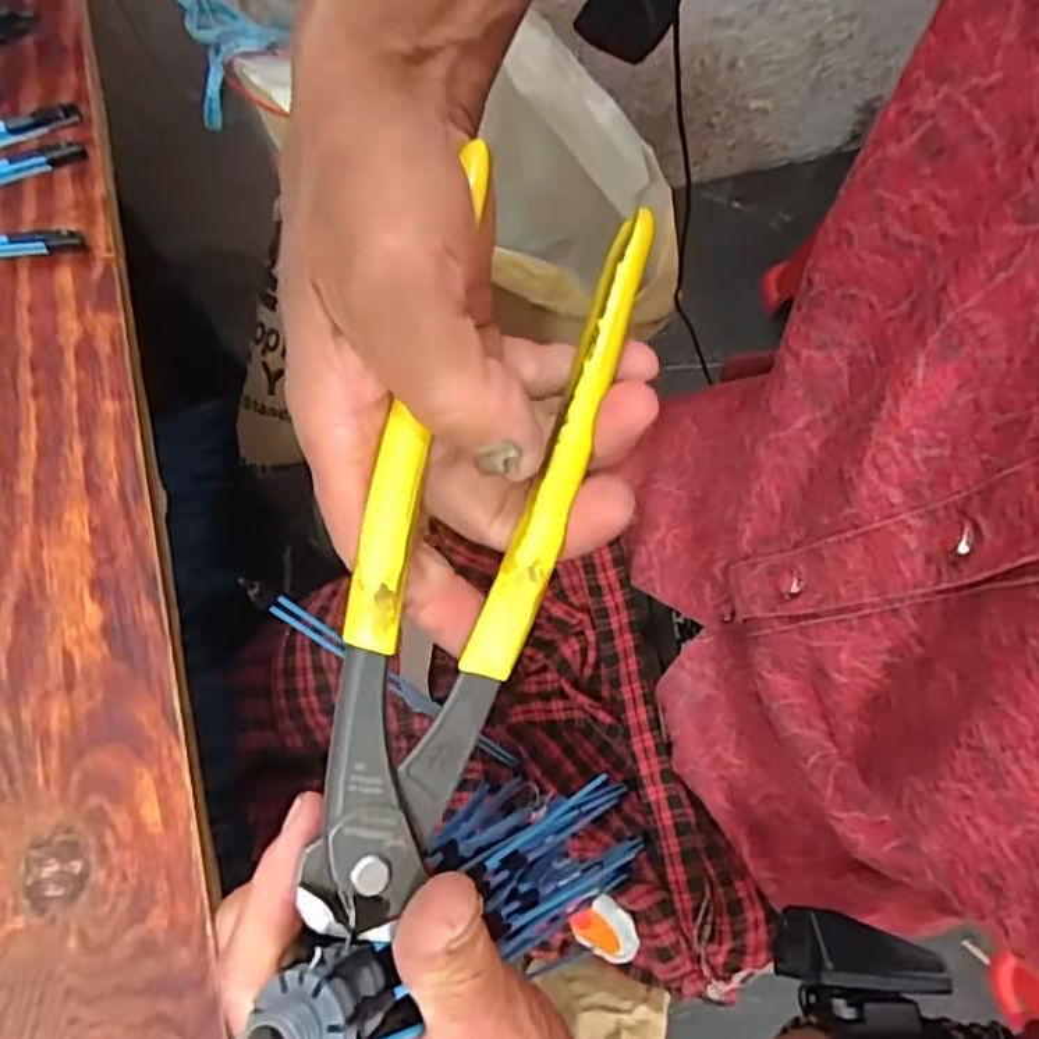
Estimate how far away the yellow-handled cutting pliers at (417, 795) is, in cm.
20.3
